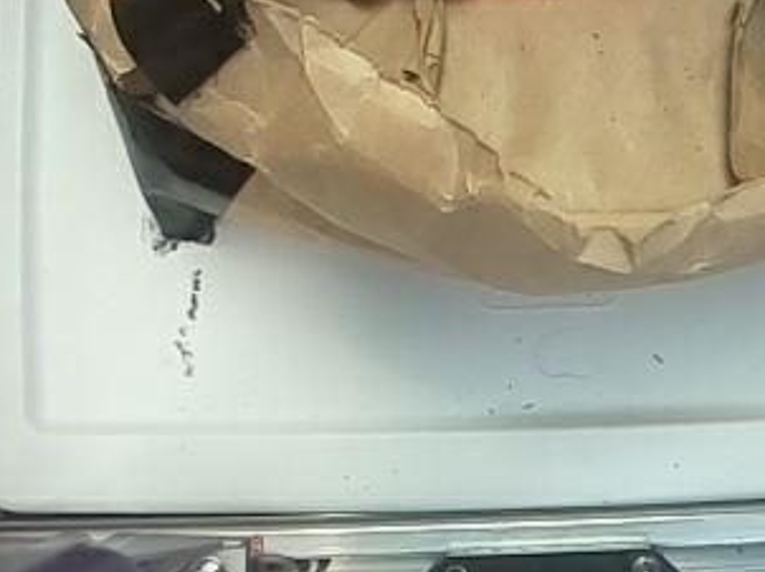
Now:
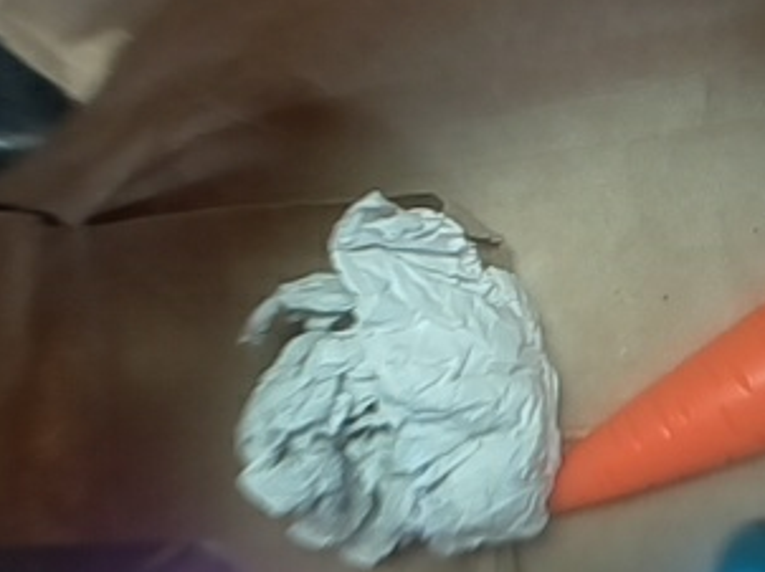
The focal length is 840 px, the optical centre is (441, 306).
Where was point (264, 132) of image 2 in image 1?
out of view
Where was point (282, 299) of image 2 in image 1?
out of view
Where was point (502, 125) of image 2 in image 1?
out of view
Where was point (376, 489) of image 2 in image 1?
out of view
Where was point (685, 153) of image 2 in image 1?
out of view
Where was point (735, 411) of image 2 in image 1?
out of view
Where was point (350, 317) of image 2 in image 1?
out of view
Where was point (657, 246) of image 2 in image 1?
out of view
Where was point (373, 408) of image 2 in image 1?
out of view
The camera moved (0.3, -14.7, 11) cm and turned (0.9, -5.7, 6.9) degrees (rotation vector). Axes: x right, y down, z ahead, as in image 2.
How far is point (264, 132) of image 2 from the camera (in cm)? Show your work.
Match in image 1: out of view, so can't triangulate
Estimated depth ≈ 18.1 cm
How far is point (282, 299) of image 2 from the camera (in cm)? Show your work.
Match in image 1: out of view, so can't triangulate
Estimated depth ≈ 15.7 cm
